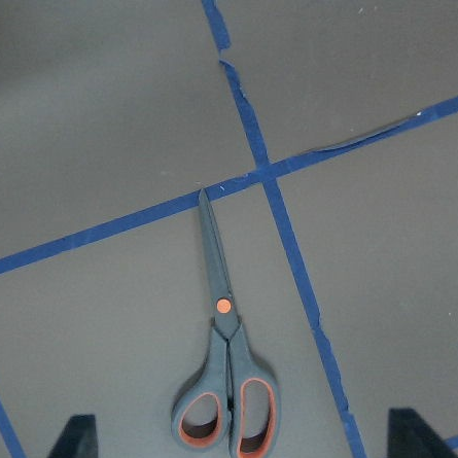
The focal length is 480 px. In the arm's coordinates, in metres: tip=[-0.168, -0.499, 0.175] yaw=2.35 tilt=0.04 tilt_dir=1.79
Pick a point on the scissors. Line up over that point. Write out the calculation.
Scissors: at (230, 370)
Going straight down, the gripper lands at: (214, 300)
Gap right in the image: about 0.010 m
Gap up in the image: about -0.051 m
Image right, in the arm's axes = (cos(yaw), sin(yaw)) = (cos(2.35), sin(2.35)) = (-0.703, 0.711)
Image up, in the arm's axes = (-sin(yaw), cos(yaw)) = (-0.711, -0.703)
Move = gap right * image right + gap up * image up = 0.010 * (-0.703, 0.711) + (-0.051) * (-0.711, -0.703) = (0.029, 0.043) m
Target = tip + move = (-0.168, -0.499) + (0.029, 0.043) = (-0.139, -0.456) m
Length of the move = sqrt(0.029^2 + 0.043^2) = 0.052 m
Lined up already (within 0.02 m)? 0.052 >= 0.02, so no
